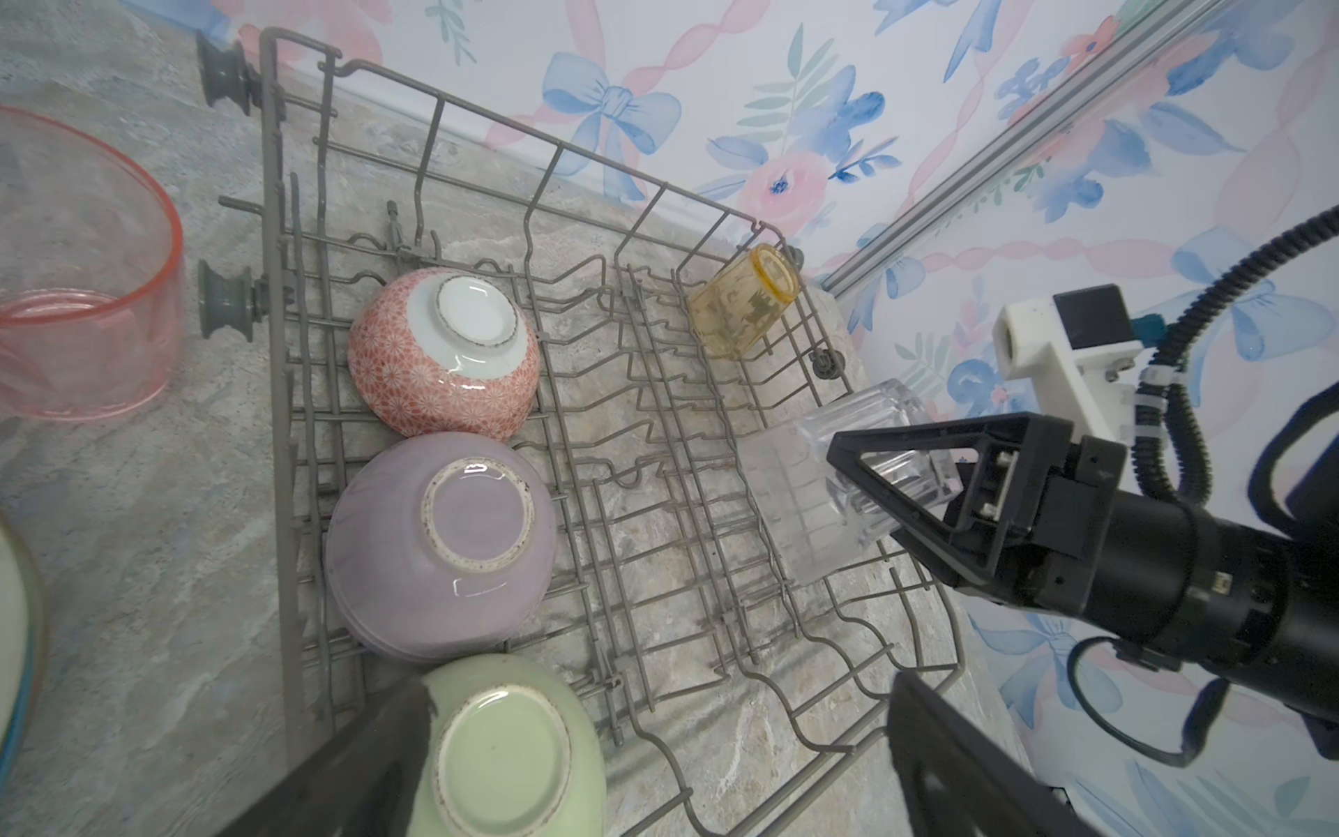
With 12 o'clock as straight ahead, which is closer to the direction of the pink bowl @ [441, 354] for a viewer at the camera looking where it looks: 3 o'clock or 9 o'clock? 9 o'clock
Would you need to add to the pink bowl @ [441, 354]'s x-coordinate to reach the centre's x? Yes
